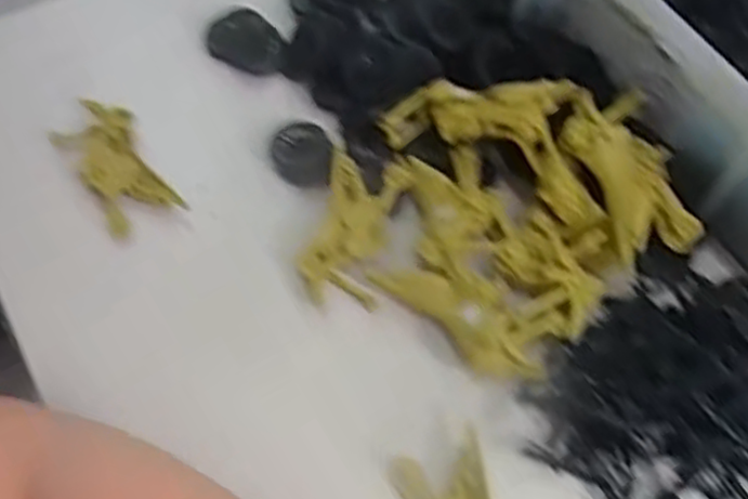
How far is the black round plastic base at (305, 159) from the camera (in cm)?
47.6
